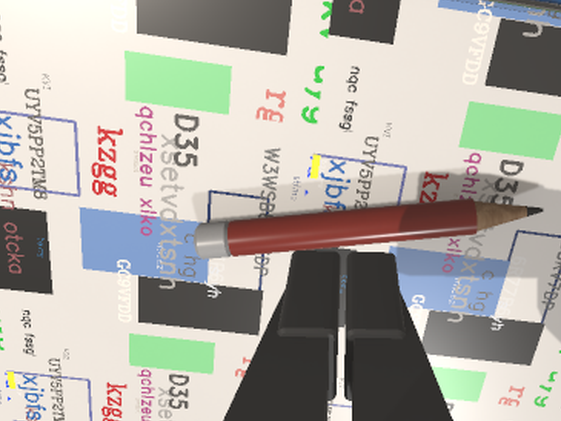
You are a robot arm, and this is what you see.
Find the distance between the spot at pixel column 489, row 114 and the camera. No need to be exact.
0.13 m

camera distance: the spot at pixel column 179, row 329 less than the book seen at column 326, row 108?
no

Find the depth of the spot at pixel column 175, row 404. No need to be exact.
0.18 m

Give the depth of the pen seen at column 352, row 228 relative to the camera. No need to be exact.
0.14 m

